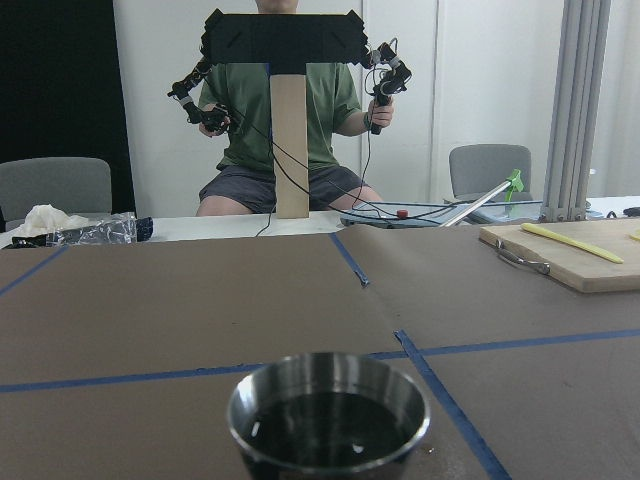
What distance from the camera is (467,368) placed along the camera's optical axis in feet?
1.129

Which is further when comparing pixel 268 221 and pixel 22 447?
pixel 268 221

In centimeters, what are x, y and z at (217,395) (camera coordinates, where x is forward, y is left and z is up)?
(31.7, 7.0, -10.4)

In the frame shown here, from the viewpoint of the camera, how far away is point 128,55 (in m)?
2.281

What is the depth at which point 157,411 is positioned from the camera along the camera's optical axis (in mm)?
301

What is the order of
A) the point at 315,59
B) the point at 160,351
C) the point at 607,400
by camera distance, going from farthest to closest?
1. the point at 315,59
2. the point at 160,351
3. the point at 607,400

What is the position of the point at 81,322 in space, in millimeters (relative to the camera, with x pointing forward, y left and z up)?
(436, 225, -75)

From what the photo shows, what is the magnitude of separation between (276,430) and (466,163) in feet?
7.817

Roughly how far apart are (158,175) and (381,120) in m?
1.420

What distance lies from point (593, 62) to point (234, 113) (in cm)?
121.1

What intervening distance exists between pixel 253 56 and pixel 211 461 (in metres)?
1.147

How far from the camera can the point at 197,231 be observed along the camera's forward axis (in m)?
1.222

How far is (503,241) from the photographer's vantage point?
627 mm

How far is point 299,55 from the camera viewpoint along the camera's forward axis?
1.233 m

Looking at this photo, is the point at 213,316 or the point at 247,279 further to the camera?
the point at 247,279

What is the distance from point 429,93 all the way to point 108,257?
2.355 metres

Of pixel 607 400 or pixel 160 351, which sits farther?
pixel 160 351

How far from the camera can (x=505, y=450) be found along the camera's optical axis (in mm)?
259

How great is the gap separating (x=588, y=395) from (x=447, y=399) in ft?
0.308

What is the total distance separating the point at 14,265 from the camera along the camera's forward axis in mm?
610

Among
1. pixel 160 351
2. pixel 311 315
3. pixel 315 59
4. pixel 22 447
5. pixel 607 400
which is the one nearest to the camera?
pixel 22 447

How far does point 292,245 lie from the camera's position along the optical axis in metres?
0.679

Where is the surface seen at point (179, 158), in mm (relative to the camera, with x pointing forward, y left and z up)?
(2451, 743, 443)
